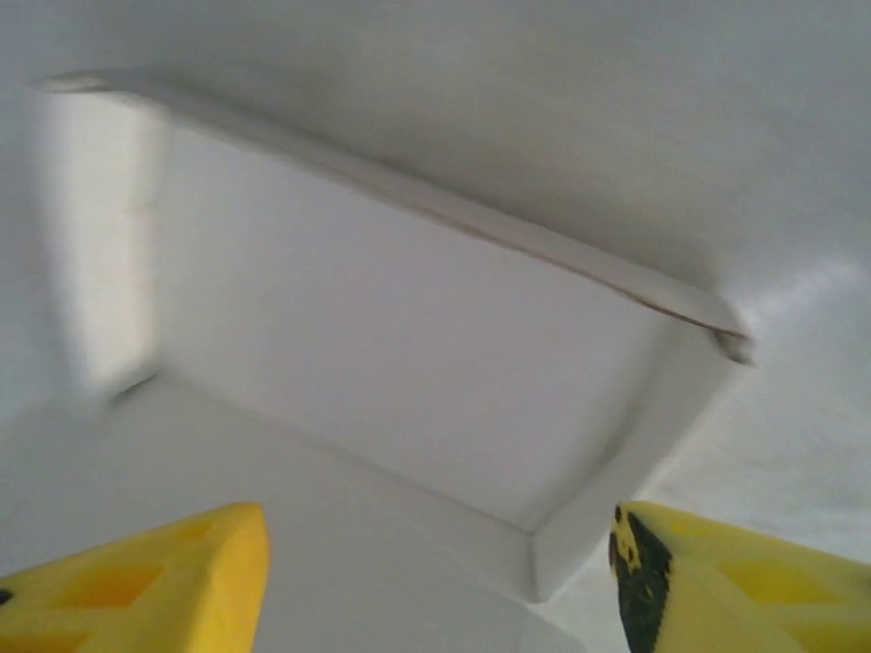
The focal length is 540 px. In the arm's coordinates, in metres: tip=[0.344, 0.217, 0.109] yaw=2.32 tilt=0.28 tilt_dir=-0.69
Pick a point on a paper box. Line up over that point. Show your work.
Paper box: pixel (408, 340)
Going straight down, the gripper lands at: (518, 298)
Error right in the picture ≈ -0.037 m
Error up in the picture ≈ -0.021 m
Picture right, in the arm's axes = (cos(yaw), sin(yaw)) = (cos(2.32), sin(2.32)) = (-0.681, 0.732)
Picture up, in the arm's axes = (-sin(yaw), cos(yaw)) = (-0.732, -0.681)
Move = error right × picture right + error up × picture up = -0.037 × (-0.681, 0.732) + (-0.021) × (-0.732, -0.681) = (0.041, -0.013) m
Goal = tip + move = (0.344, 0.217) + (0.041, -0.013) = (0.385, 0.204) m
Length of the move = √(0.041² + (-0.013)²) = 0.043 m
Lined up before moving (within 0.02 m)? 0.043 ≥ 0.02, so no
